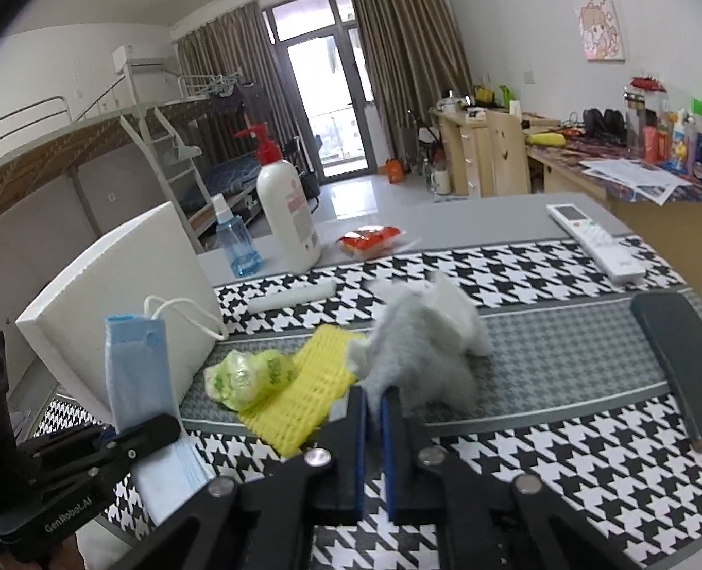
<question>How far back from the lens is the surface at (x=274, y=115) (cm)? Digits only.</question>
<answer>335.8</answer>
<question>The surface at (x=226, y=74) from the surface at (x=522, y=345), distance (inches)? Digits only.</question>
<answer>168.2</answer>
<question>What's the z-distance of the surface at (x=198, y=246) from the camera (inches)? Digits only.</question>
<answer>71.7</answer>
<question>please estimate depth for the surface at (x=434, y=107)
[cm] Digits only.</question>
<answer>306.0</answer>
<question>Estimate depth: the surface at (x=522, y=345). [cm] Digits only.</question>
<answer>22.5</answer>
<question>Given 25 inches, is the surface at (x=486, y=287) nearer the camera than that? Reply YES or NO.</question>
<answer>YES</answer>
